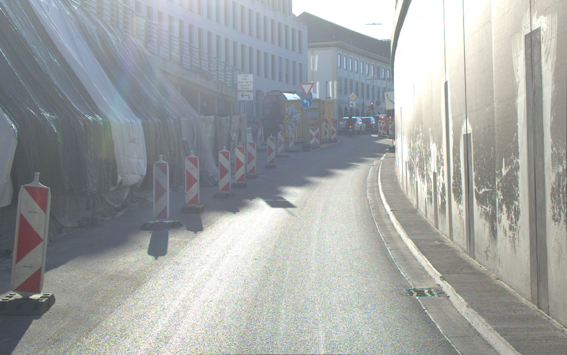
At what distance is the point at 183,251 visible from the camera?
14862 mm

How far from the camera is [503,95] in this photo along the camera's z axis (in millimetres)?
10814

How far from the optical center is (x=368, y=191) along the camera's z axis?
27885 mm

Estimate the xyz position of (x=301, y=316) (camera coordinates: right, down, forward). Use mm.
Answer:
(190, 1319, 9419)

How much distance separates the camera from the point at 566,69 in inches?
316

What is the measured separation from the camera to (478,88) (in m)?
12.6

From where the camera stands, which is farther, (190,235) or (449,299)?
(190,235)

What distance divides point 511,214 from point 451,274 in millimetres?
1405

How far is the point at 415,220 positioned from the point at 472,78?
19.9 ft

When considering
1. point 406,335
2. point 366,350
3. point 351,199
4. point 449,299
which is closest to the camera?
point 366,350

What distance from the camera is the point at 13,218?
14.2 meters

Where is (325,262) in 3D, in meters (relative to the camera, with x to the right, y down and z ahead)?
(0.59, 1.19, 13.64)

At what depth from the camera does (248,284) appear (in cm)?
1161

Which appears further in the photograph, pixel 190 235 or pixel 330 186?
pixel 330 186

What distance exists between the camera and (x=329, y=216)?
68.6 feet

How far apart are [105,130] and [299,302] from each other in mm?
9834

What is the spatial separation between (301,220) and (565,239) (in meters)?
11.8

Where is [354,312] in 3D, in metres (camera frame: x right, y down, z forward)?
(0.70, 1.32, 9.71)

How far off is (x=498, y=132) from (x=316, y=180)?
21.0m

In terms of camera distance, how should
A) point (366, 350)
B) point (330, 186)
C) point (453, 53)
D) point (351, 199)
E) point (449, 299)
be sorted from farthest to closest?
point (330, 186) > point (351, 199) > point (453, 53) > point (449, 299) > point (366, 350)

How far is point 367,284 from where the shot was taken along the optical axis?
1164 centimetres

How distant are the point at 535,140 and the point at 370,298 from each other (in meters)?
2.46

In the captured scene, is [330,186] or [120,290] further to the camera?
[330,186]
